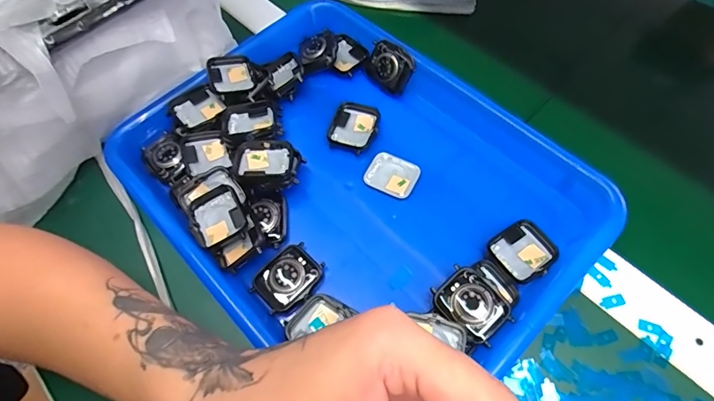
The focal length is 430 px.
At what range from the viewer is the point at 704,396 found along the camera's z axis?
0.857ft

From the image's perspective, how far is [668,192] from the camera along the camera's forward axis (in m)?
0.984

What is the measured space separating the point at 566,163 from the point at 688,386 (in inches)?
6.25

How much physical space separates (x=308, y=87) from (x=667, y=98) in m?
0.934

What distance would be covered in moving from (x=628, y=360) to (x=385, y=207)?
0.621 ft

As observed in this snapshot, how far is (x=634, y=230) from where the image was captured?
3.273ft

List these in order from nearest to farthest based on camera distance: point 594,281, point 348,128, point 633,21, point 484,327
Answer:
point 484,327 → point 594,281 → point 348,128 → point 633,21

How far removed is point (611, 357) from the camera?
0.901 ft

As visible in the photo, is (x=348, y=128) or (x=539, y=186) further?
(x=348, y=128)

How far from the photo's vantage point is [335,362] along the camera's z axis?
0.147 m

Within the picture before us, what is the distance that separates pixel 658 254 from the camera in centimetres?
96.6

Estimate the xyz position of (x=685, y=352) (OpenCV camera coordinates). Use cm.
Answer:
(21.0, 9.7, 27.1)

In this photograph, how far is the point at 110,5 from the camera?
0.287 metres

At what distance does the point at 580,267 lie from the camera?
275mm

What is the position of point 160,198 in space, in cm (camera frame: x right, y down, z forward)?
(-15.3, -0.2, 33.5)

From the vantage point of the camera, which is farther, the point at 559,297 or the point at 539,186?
the point at 539,186

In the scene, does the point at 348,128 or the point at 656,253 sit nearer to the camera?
the point at 348,128

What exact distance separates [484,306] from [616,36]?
926mm

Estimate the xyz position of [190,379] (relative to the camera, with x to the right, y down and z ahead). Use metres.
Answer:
(-0.065, 0.070, 0.168)

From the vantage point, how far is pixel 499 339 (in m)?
0.264

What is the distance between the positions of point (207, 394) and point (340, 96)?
268mm

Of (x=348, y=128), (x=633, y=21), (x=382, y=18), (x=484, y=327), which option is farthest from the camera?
(x=633, y=21)

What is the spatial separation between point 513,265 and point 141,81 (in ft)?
1.058
